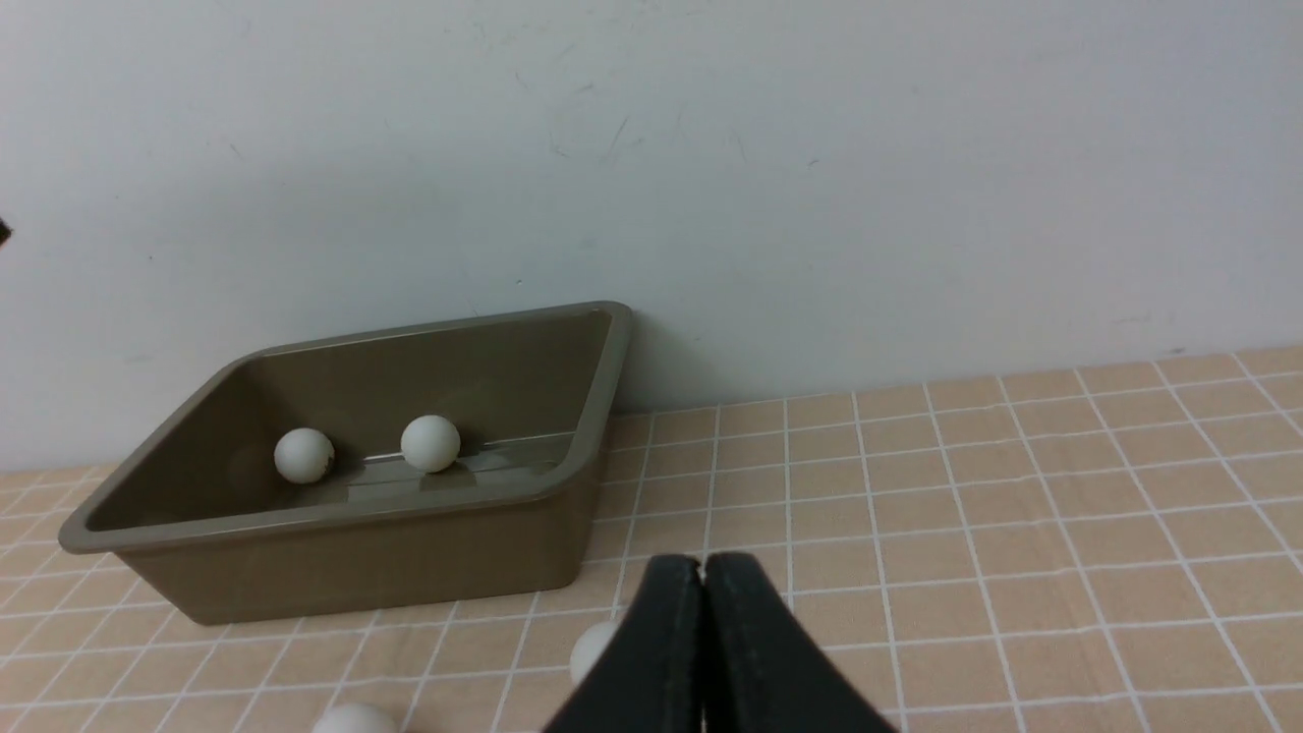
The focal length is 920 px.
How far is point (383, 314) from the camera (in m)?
0.674
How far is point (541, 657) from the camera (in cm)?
48.0
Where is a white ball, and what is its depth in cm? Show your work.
Location: (432, 441)
Endpoints: (400, 443), (460, 443)
Apparent size = 460 - 400 = 60 px
Real size: about 4.1 cm
Distance = focal length * real size / apparent size = 920 * 4.1 / 60 = 62.9 cm
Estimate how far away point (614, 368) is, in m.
0.557
